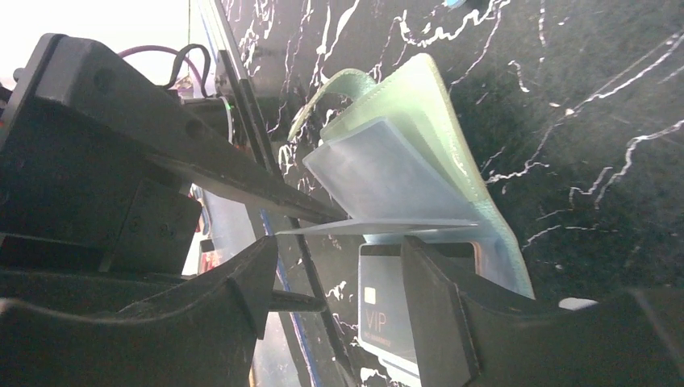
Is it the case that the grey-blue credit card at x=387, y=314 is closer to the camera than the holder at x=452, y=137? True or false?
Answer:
False
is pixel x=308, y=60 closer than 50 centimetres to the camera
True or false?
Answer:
True
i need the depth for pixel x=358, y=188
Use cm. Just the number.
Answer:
18.0
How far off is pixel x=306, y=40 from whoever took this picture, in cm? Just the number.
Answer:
25.7
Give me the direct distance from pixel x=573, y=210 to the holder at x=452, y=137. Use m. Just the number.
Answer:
0.046
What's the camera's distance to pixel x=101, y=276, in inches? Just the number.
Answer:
4.4
